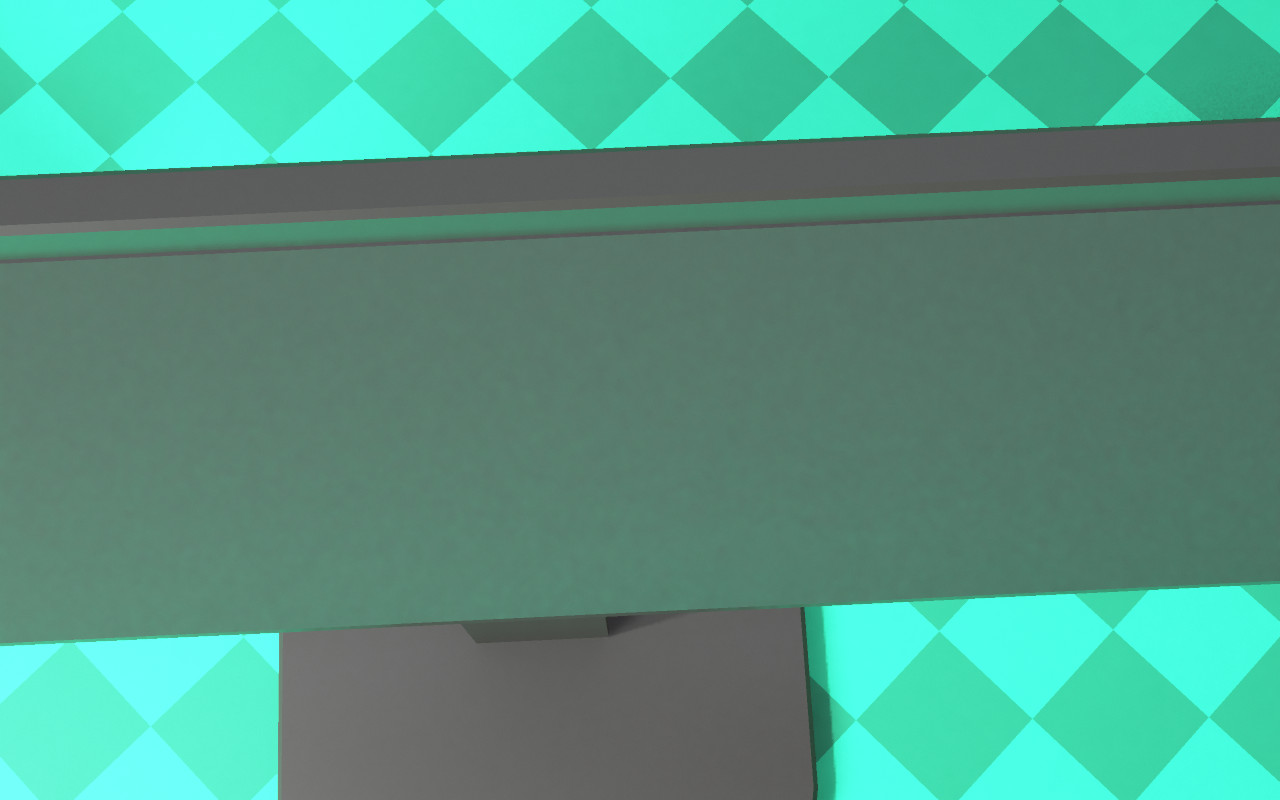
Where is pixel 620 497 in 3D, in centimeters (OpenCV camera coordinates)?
(-0.4, 2.2, 36.5)

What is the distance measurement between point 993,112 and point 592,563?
0.396 meters

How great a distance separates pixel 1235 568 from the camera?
51.3 cm

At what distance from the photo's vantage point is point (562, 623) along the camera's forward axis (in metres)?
0.634

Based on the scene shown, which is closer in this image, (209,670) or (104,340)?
(104,340)

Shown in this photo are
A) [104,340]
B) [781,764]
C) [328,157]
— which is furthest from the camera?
[328,157]

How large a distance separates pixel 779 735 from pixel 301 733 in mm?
196

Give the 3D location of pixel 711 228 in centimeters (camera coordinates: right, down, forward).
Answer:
(0.9, -2.2, 20.9)

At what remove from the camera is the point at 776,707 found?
0.673 metres

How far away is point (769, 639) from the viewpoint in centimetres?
68.0

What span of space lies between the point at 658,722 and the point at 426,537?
296 millimetres

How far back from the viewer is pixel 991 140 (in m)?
0.203

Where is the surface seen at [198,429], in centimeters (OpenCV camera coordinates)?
(-7.9, 0.5, 29.1)

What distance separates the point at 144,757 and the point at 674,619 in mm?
227

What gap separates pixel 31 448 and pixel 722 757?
42.0 centimetres

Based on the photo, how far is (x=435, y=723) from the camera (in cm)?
67.2

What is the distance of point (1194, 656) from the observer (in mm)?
688

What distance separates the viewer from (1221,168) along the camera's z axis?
0.202 meters

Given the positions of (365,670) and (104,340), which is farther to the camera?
(365,670)

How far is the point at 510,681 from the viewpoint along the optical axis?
67.6cm

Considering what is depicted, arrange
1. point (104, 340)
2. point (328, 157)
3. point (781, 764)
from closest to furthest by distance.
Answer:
point (104, 340) < point (781, 764) < point (328, 157)

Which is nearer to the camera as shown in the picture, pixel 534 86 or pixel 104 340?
pixel 104 340

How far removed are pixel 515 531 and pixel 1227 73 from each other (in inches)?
19.94
